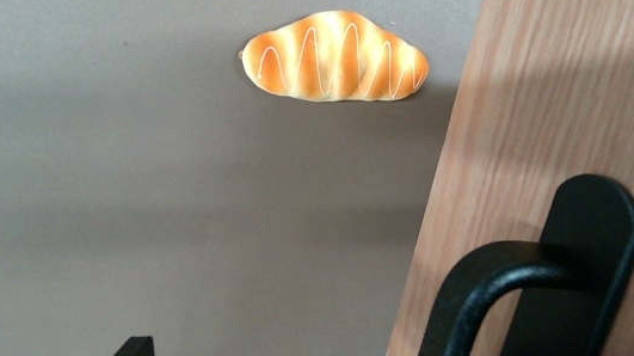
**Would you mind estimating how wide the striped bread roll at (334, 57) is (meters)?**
0.061 meters

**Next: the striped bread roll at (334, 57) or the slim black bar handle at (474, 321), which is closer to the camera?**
the slim black bar handle

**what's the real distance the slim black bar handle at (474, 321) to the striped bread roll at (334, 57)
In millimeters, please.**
230 millimeters

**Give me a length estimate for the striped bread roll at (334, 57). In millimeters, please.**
133 millimeters

